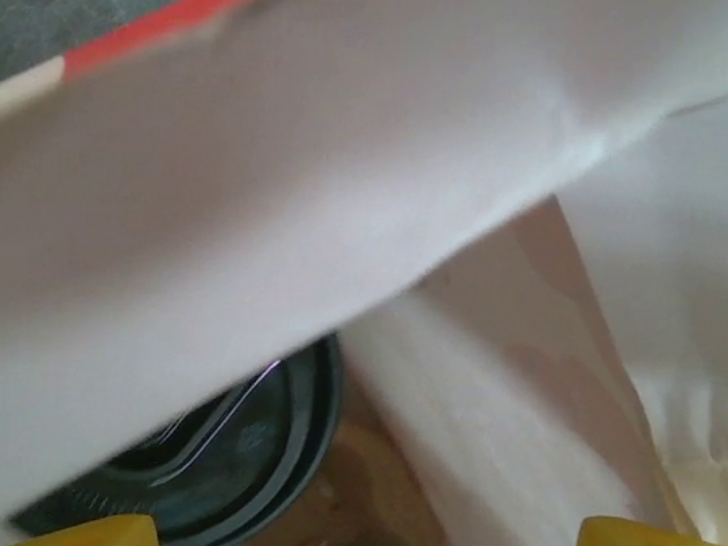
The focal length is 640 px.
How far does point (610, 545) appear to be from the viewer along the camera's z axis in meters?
0.08

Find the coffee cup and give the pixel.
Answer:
(274, 452)

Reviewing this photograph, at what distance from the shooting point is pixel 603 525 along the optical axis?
8.3 centimetres

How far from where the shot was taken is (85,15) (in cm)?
26.5

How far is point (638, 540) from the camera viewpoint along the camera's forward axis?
0.259ft
